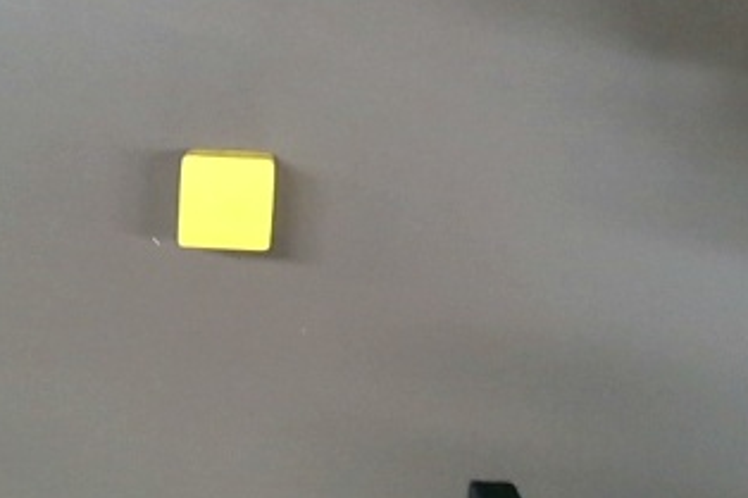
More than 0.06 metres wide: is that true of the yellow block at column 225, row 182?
no

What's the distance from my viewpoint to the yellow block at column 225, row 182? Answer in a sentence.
The yellow block at column 225, row 182 has a depth from the camera of 49.2 centimetres.

